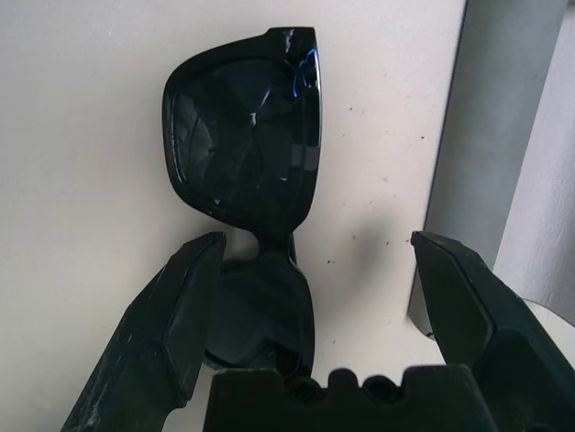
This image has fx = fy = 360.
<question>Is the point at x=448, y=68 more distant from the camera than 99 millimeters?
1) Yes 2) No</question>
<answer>1</answer>
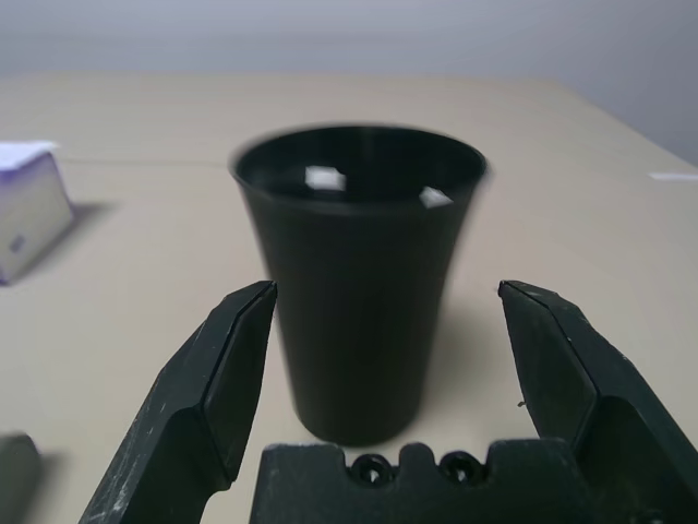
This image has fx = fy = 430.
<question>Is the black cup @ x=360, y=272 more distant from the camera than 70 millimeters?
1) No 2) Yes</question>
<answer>2</answer>
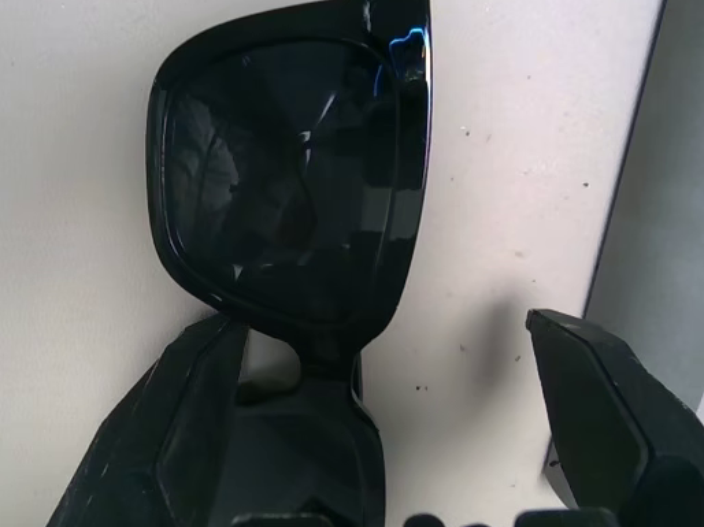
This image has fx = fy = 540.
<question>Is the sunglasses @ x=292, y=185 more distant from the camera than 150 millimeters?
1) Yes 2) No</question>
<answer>2</answer>
